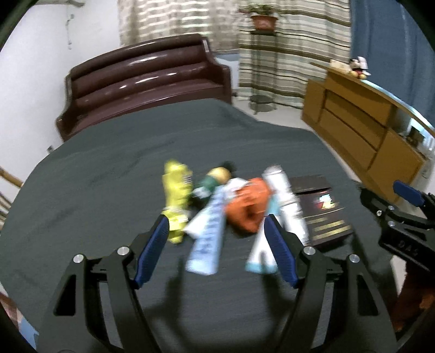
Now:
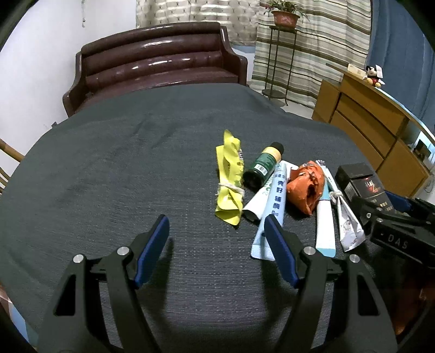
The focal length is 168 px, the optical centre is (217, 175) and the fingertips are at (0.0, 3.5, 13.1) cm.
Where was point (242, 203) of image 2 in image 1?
[186, 223]
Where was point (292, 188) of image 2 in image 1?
[230, 209]
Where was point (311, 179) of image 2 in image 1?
[248, 200]
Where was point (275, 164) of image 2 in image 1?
[218, 186]
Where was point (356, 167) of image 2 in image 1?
[308, 180]
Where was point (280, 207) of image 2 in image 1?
[218, 226]
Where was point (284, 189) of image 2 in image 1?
[223, 210]
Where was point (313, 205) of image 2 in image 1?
[256, 223]
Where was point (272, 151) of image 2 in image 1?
[219, 172]
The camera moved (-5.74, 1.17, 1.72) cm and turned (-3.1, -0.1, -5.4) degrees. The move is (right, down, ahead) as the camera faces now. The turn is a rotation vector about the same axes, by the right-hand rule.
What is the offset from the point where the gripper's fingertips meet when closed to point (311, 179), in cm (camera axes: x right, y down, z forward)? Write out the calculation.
Match in image 1: (248, 200)
Lens distortion: too large to triangulate
Depth by eye ≈ 13.0 cm
Right of the camera ≈ 8.2 cm
Down from the camera ≈ 0.4 cm
From the fingertips = (right, down, depth) − fingertips = (8.2, 0.4, 13.0) − (0.0, 3.5, 13.1) = (8.2, -3.1, -0.1) cm
Is that point where the fingertips would close? no
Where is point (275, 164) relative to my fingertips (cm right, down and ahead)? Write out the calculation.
Match in image 1: (218, 186)
Lens distortion: small
Corrected for the turn = (218, 186) rotated by (3.1, 0.1, 5.4) degrees = (218, 177)
Parallax in x = 218 − 275 = -57 px
Pixels from centre = 218 − 217 = 1 px
Depth = (focal length × move right − pixels from centre × move ahead) / parallax = (168 × (-5.74) − 1 × 1.72) / (-57) = (-964.32 − 1.72) / (-57) = -966.04 / (-57) = 16.9 cm
Right of the camera ≈ 6.0 cm
Down from the camera ≈ -1.1 cm
From the fingertips = (right, down, depth) − fingertips = (6.0, -1.1, 16.9) − (0.0, 3.5, 13.1) = (6.0, -4.6, 3.8) cm
Is that point where the fingertips would close? no
